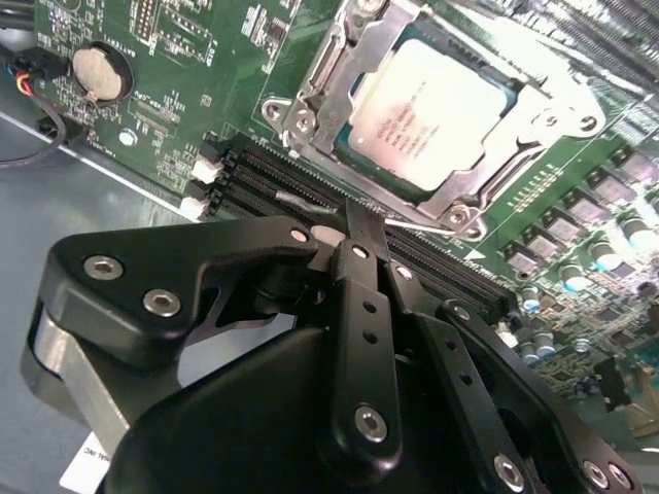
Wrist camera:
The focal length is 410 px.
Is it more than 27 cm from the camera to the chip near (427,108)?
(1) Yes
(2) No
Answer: (2) No
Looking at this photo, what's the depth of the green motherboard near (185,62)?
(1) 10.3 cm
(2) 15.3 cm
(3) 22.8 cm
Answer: (2) 15.3 cm
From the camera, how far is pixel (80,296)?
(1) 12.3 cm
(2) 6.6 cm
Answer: (2) 6.6 cm
